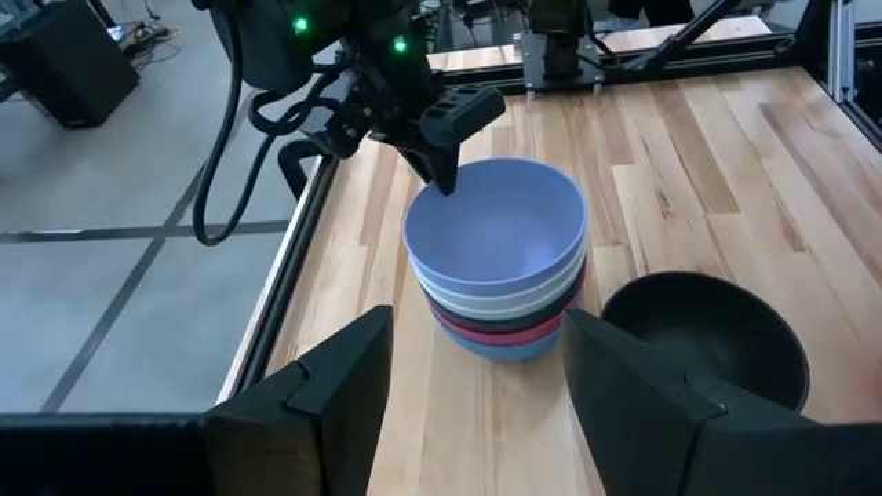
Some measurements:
[request] If this picture were projected onto a translucent screen, which side would the black round bowl at (684, 310) be on for someone watching from behind it: right or left?
[reply] left
[request] Suppose the black round bowl at (684, 310) gets flicked horizontally so it leaves the picture as soon as possible. Does it go left or right?
[reply] right
